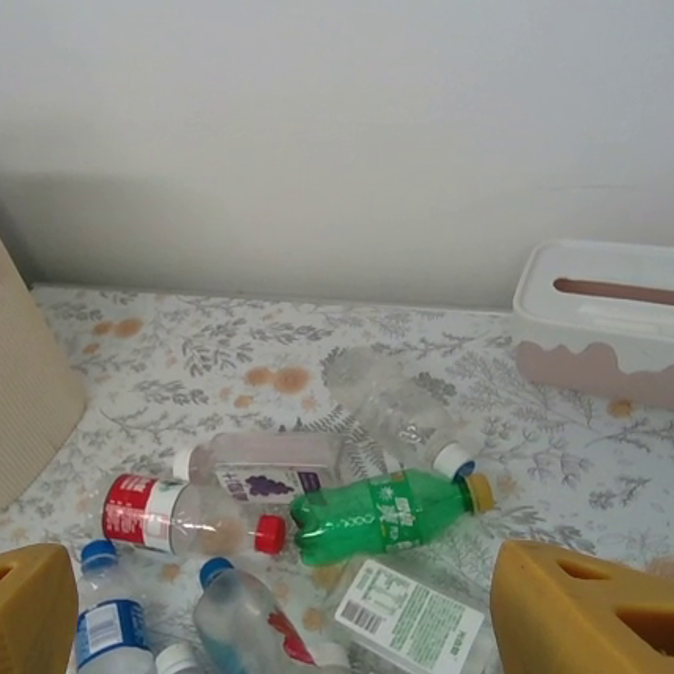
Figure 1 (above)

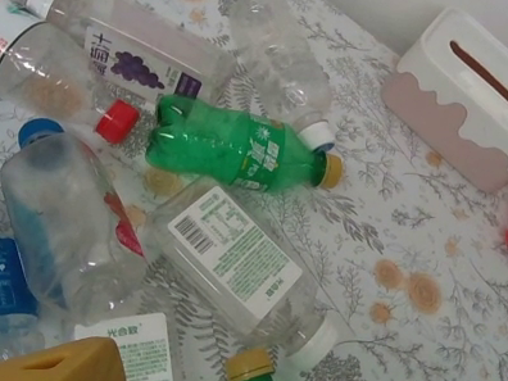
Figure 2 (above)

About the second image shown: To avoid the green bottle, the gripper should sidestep right.
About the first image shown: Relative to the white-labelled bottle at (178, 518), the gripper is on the right.
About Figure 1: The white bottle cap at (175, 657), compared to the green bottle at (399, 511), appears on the left side in the image.
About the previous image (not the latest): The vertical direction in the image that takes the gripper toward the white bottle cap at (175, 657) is down.
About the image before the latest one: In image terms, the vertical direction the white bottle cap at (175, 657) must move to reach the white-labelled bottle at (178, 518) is up.
